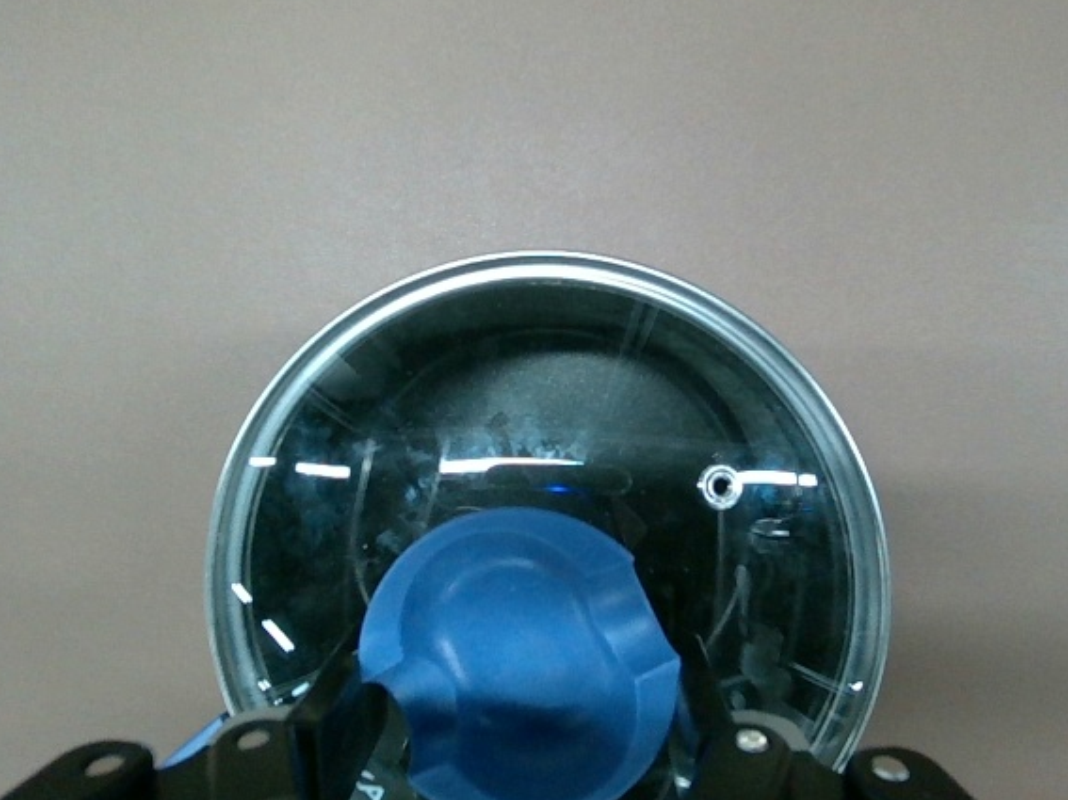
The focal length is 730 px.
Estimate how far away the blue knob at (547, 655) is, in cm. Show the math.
True size ≈ 5.5 cm
Edges: (407, 721), (651, 608)
Apparent size = √((651 - 407)² + (721 - 608)²) = 269 px
Depth = focal length × true size / apparent size = 730 × 5.5 / 269 = 14.9 cm
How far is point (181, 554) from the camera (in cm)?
27.9
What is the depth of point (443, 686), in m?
0.153
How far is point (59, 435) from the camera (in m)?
0.279
